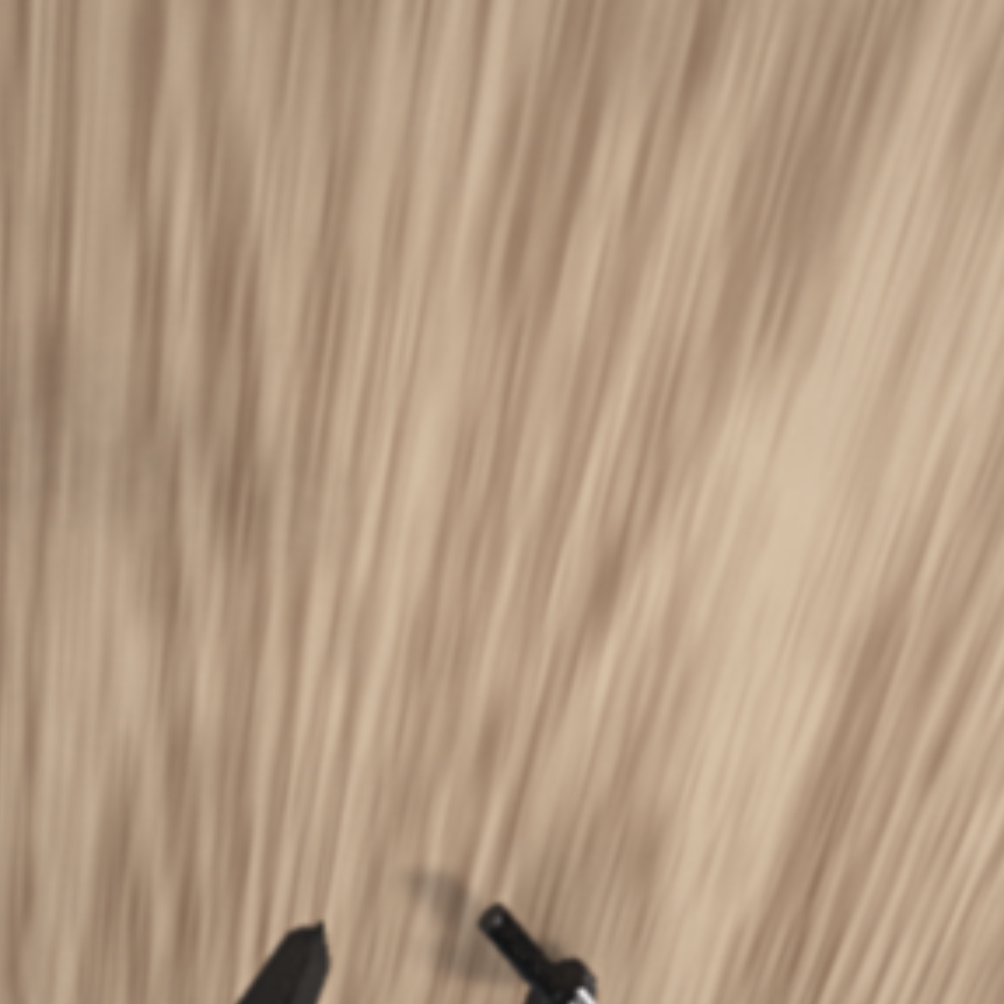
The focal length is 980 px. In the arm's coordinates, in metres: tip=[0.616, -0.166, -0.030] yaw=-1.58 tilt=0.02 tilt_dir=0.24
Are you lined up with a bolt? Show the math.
Bolt: at (550, 988)
Where the gripper would land: (687, 657)
Gap right in the image ≈ -0.025 m
Gap up in the image ≈ -0.060 m
Image right, in the arm's axes = (cos(yaw), sin(yaw)) = (cos(-1.58), sin(-1.58)) = (-0.009, -1.000)
Image up, in the arm's axes = (-sin(yaw), cos(yaw)) = (1.000, -0.009)
Move = gap right * image right + gap up * image up = -0.025 * (-0.009, -1.000) + (-0.060) * (1.000, -0.009) = (-0.060, 0.026) m
Goal = tip + move = (0.616, -0.166) + (-0.060, 0.026) = (0.556, -0.140) m
Length of the move = sqrt((-0.060)^2 + 0.026^2) = 0.065 m
Lined up (within 0.02 m)? 0.065 >= 0.02, so no
